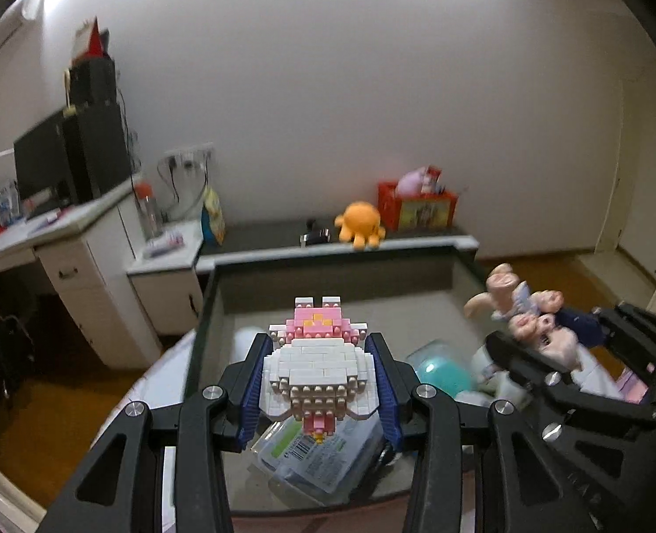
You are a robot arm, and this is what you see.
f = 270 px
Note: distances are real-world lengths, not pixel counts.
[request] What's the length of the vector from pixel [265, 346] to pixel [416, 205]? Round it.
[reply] around 111 cm
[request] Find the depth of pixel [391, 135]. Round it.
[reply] around 112 cm
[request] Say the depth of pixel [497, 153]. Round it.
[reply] around 123 cm
